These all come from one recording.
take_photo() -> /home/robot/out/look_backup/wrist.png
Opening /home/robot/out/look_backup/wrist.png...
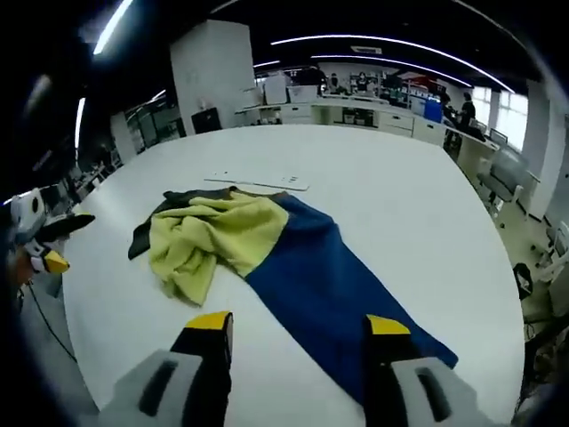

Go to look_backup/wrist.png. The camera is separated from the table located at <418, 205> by 307 mm.
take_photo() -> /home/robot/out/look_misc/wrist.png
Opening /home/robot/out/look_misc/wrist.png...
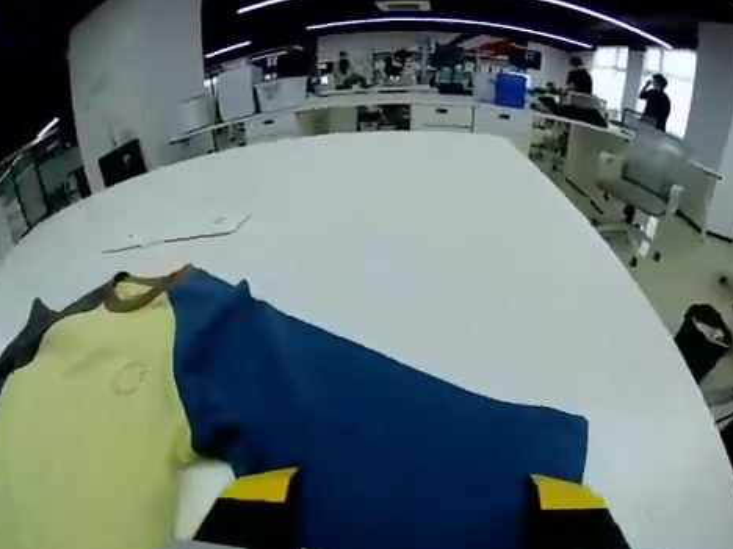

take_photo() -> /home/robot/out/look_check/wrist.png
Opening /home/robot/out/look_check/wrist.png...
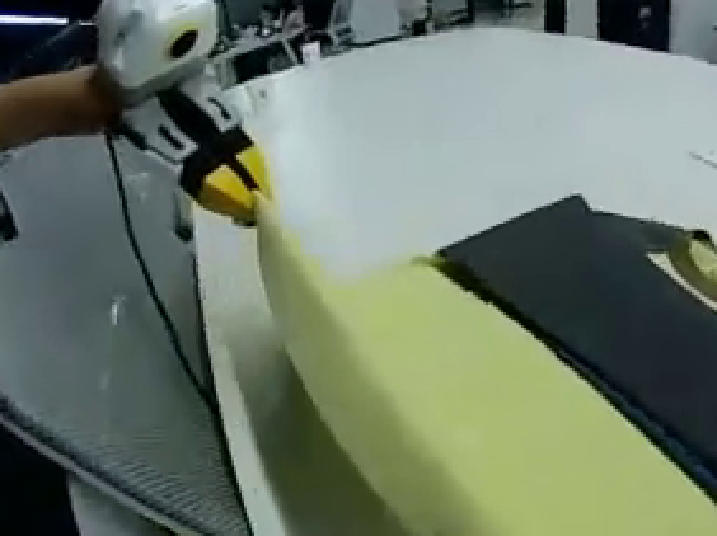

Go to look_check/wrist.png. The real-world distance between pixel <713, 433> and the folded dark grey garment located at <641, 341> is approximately 84 mm.
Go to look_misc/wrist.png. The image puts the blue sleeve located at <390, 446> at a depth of 149 mm.
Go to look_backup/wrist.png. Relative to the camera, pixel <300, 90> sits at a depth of 1721 mm.
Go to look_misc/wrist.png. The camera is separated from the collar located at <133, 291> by 296 mm.
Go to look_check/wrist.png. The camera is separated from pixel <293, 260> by 292 mm.
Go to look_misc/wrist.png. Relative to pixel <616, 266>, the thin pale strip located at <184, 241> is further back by 121 mm.
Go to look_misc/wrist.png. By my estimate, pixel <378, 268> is 289 mm from the camera.
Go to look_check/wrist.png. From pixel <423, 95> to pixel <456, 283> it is 684 mm.
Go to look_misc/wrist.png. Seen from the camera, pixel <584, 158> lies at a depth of 2424 mm.
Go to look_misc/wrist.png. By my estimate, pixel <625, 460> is 118 mm from the camera.
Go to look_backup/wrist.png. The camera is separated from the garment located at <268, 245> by 251 mm.
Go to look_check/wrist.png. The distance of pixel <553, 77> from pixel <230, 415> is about 933 mm.
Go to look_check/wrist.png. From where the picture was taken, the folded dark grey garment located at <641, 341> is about 296 mm away.
